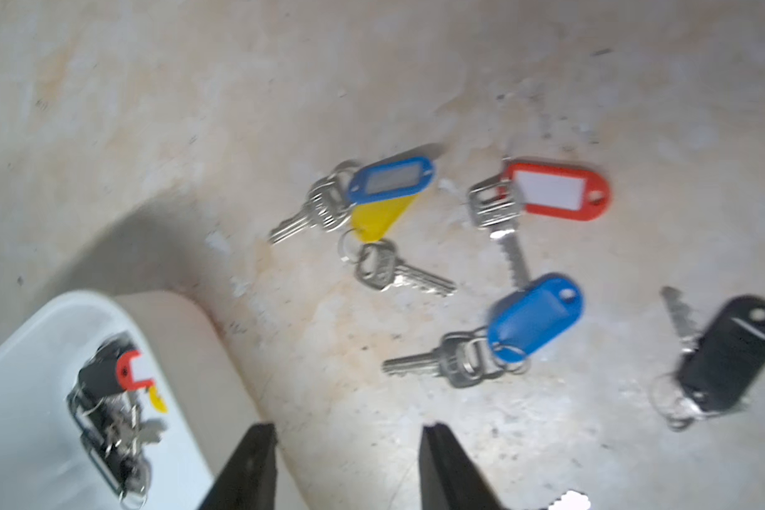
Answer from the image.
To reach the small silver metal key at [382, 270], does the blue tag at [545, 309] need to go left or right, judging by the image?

Left

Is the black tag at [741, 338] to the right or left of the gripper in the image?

Right

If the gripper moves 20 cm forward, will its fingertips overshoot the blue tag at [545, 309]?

Yes

